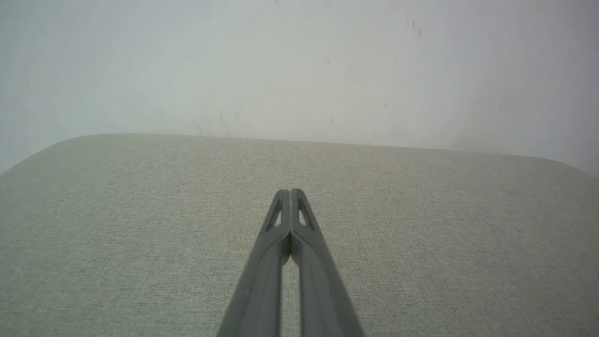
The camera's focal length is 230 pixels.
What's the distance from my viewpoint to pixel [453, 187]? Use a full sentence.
Along the camera's viewing axis, pixel [453, 187] is 310 mm out.
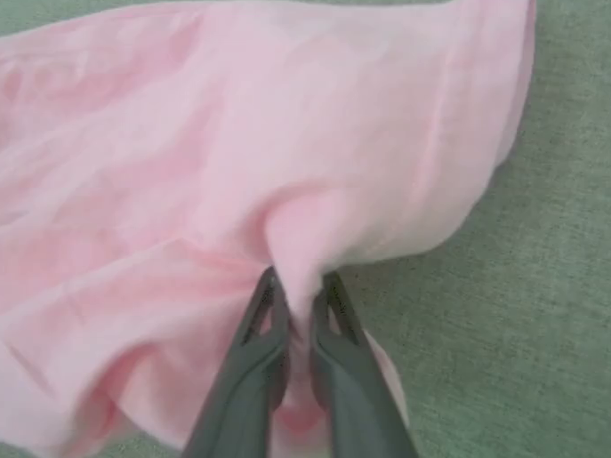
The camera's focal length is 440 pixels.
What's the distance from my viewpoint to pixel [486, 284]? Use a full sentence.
Along the camera's viewing axis, pixel [486, 284] is 129 mm out.
